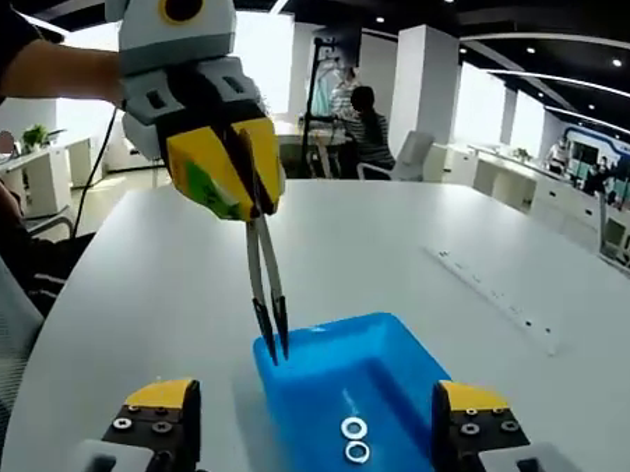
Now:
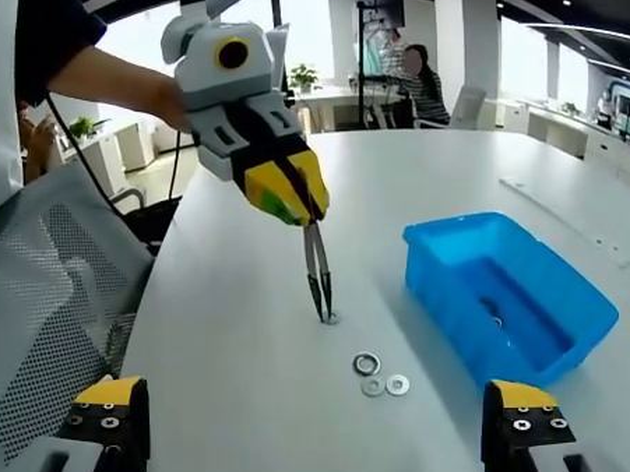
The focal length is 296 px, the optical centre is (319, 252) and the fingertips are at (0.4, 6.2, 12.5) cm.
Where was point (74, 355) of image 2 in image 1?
out of view
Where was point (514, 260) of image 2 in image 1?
[401, 367]
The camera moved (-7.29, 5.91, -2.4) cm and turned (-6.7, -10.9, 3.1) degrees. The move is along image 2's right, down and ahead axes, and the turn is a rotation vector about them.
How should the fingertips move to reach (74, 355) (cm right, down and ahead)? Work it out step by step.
Same point in image 1: out of view, so can't triangulate
Depth by eye ~ 17.4 cm
Right of the camera ~ -20.6 cm
Down from the camera ~ 8.7 cm
From the fingertips = (right, down, depth) - fingertips = (-20.6, 8.7, 17.4) - (0.4, 6.2, 12.5) = (-21.0, 2.5, 4.9) cm
Between the fingers? no
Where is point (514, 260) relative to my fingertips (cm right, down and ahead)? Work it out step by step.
Same point in image 1: (401, 367)
Lens distortion: too large to triangulate
Depth by eye ~ 24.3 cm
Right of the camera ~ 19.1 cm
Down from the camera ~ 0.8 cm
From the fingertips = (right, down, depth) - fingertips = (19.1, 0.8, 24.3) - (0.4, 6.2, 12.5) = (18.7, -5.4, 11.8) cm
Between the fingers? no
